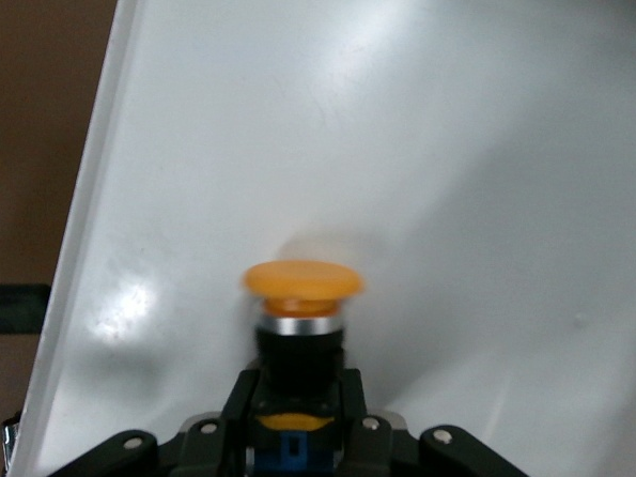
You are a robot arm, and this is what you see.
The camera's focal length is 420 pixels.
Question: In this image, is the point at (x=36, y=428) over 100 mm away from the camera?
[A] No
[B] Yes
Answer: [B]

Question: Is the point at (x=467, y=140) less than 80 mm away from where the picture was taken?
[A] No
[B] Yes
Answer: [A]

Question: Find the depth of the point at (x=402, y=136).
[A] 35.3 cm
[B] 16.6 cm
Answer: [B]

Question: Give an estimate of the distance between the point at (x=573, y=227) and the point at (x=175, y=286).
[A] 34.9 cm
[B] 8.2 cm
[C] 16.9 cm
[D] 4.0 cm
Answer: [C]

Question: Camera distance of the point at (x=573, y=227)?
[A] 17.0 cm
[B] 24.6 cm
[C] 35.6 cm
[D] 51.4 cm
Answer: [A]

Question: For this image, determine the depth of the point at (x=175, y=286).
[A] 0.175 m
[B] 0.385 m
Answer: [A]

